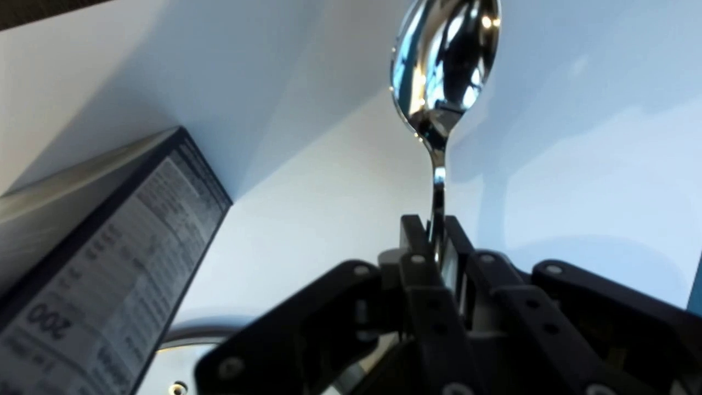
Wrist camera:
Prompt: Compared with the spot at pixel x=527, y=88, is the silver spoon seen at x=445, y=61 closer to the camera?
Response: Yes.

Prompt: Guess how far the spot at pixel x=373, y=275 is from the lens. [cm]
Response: Approximately 11.8 cm.

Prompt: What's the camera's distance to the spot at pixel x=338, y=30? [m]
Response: Approximately 0.157 m.

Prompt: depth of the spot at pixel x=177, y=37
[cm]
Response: Approximately 15.8 cm.

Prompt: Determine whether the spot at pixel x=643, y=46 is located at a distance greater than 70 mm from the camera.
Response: Yes.

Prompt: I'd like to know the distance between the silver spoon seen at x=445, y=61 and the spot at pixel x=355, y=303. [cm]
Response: Approximately 8.9 cm.

